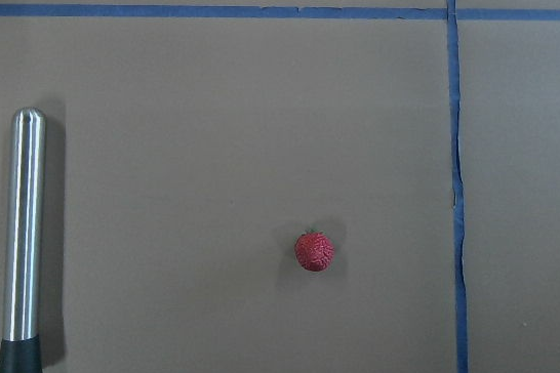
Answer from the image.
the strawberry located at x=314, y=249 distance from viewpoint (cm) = 36.7
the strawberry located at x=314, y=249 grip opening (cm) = 3.0
